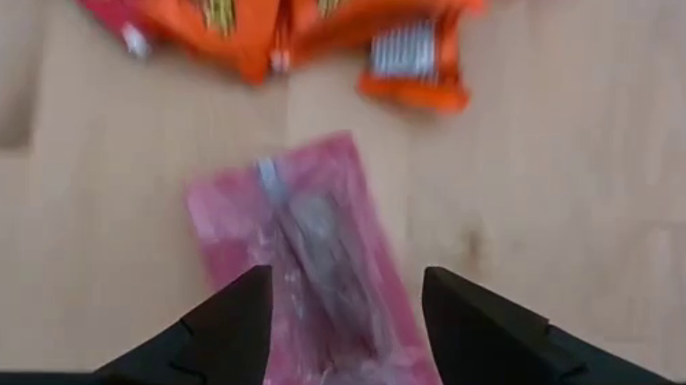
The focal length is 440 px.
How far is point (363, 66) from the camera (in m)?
0.177
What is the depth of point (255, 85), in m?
0.174
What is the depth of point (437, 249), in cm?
17.0
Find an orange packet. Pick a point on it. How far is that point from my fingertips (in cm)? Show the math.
Where the fingertips would meet: pixel (353, 278), depth: about 10.9 cm
Orange packet: pixel (211, 0), depth: about 15.7 cm
Ahead = object depth - fingertip depth = 15.7 - 10.9 = 4.8 cm
Right of the fingertips: about -4.6 cm
Down from the fingertips: about -9.1 cm
Distance = sqrt(ahead^2 + right^2 + down^2) = sqrt(4.8^2 + (-4.6)^2 + (-9.1)^2) = 11.3 cm
